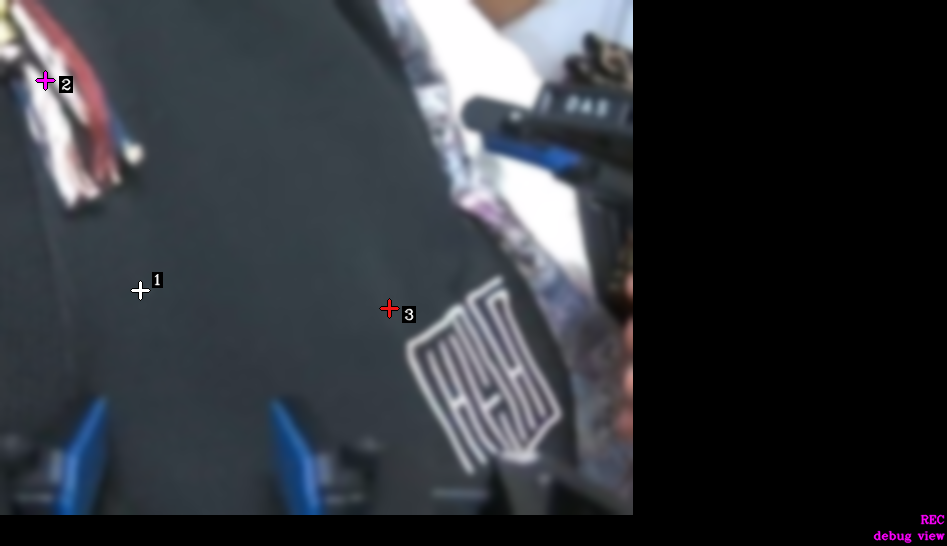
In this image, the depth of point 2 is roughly 0.163 metres.
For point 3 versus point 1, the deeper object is point 3.
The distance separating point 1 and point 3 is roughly 0.098 metres.
